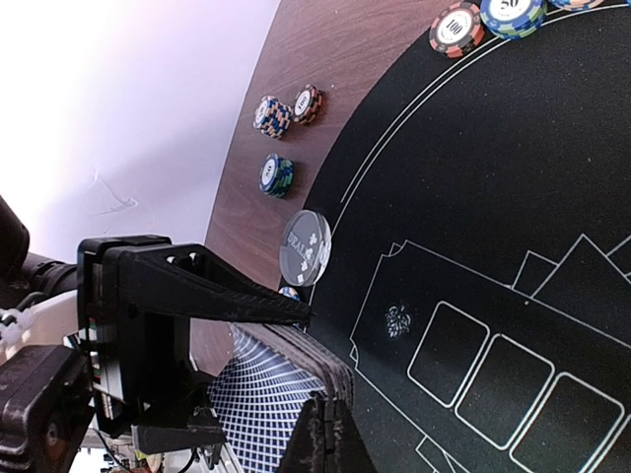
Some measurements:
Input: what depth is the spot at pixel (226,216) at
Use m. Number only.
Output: 0.462
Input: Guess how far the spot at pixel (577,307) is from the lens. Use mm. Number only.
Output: 102
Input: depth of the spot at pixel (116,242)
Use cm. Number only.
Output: 13.0
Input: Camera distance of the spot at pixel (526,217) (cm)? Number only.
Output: 12.8
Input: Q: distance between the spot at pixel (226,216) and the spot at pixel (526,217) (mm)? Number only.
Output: 402
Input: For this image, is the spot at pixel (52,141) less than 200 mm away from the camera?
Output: nope
